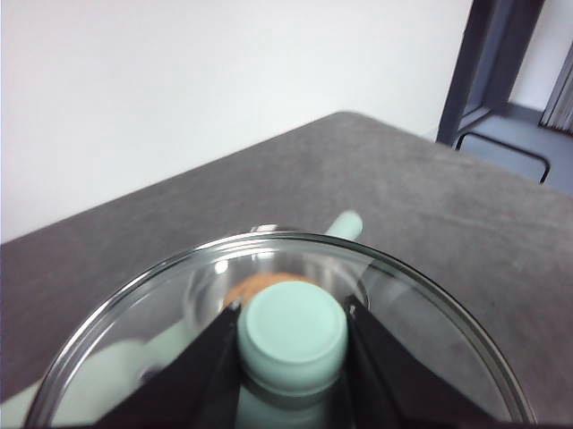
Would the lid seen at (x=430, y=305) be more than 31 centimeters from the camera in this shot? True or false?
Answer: False
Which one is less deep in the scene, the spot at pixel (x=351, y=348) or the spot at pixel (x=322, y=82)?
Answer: The spot at pixel (x=351, y=348)
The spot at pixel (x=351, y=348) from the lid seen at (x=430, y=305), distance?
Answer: 7.1 centimeters
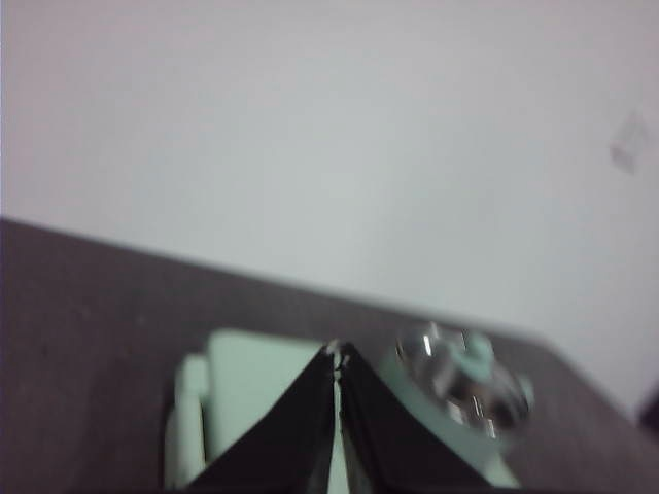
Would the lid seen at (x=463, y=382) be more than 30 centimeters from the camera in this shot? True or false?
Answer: True
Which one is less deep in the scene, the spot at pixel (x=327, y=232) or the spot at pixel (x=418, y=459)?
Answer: The spot at pixel (x=418, y=459)
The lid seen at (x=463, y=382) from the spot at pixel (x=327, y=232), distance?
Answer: 42.0 centimeters
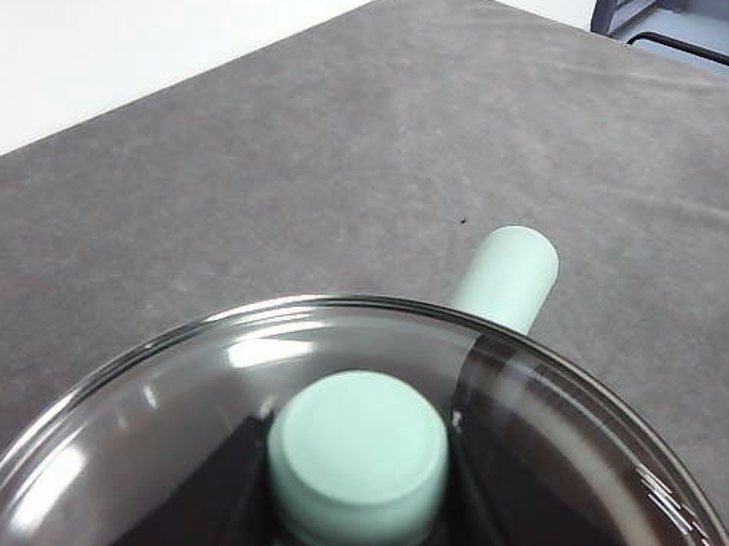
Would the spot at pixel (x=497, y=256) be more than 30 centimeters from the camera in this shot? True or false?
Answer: False
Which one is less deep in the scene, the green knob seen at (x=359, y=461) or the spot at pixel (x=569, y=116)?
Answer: The green knob seen at (x=359, y=461)
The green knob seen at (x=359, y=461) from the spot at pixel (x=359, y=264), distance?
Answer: 31.4 centimeters
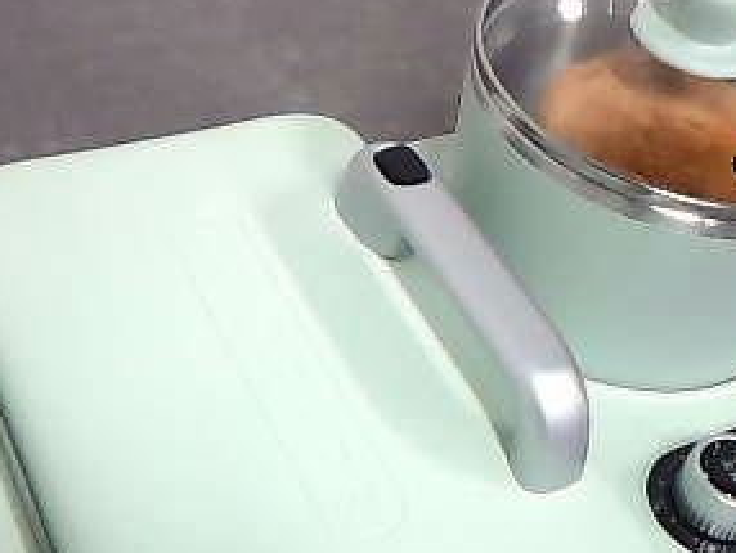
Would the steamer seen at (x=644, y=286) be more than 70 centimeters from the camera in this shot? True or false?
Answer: False
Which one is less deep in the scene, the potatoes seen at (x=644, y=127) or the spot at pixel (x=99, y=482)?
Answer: The spot at pixel (x=99, y=482)
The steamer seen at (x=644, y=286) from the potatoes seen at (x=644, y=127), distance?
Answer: 6.6 centimeters
